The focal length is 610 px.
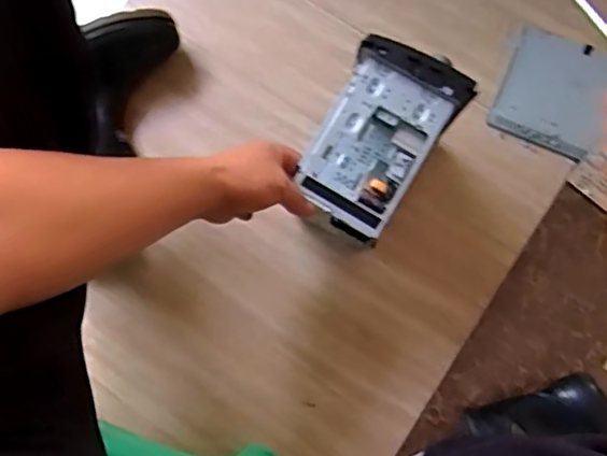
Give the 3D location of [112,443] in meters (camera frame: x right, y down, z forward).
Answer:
(-0.161, 0.181, 0.512)

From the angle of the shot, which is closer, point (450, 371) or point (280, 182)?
point (280, 182)

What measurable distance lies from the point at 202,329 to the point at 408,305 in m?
0.252

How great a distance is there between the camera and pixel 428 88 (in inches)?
23.39

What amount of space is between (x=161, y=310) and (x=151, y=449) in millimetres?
229

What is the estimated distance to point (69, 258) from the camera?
1.200 feet

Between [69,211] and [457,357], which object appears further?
[457,357]

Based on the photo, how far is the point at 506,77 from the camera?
2.638 feet

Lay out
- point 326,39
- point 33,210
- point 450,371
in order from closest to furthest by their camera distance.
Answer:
1. point 33,210
2. point 450,371
3. point 326,39

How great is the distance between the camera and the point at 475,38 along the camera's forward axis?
82.8cm

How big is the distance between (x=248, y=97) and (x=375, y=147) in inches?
6.80

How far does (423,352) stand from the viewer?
729 millimetres

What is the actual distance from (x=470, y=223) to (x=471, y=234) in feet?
0.052

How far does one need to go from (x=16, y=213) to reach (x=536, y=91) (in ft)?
2.186

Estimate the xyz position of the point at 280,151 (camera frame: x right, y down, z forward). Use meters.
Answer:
(-0.022, -0.073, 0.579)

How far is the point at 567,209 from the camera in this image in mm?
772

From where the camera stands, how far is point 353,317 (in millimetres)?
737

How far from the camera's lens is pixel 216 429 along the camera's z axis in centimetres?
70.6

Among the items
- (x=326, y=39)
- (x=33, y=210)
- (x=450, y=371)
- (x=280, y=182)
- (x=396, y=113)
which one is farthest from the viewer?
(x=326, y=39)

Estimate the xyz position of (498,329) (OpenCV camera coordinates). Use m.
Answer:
(0.236, 0.123, 0.736)

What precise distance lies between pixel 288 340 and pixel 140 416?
0.194 metres

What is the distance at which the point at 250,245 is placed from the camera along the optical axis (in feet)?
2.480

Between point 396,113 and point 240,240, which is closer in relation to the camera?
point 396,113
